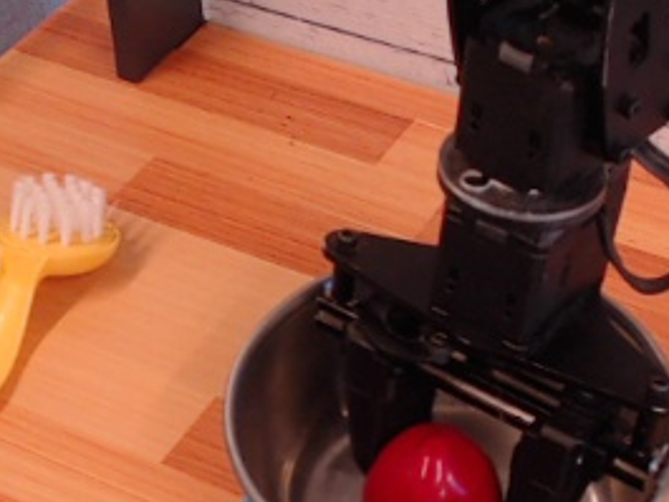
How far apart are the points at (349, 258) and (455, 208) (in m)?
0.046
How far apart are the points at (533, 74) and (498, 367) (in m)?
0.094
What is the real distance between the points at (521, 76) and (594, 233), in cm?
6.1
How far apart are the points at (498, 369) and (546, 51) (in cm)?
9.7
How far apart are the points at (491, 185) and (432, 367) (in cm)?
7.0
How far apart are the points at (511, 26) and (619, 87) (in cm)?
2.8
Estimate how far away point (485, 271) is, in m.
0.369
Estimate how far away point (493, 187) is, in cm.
35.0
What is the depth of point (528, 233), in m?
0.355
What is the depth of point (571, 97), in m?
0.333
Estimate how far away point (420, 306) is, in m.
0.388
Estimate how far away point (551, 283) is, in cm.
37.4
